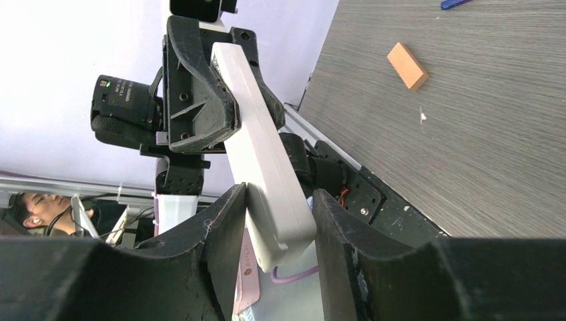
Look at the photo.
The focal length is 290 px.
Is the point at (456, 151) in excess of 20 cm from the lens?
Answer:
yes
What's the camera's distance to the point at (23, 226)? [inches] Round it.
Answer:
approximately 23 in
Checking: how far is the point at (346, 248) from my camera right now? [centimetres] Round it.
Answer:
approximately 7 cm
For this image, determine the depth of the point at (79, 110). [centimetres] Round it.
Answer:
approximately 57 cm
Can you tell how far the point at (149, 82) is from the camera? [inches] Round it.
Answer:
approximately 23 in
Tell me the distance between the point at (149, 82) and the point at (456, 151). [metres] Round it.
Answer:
approximately 0.56 m
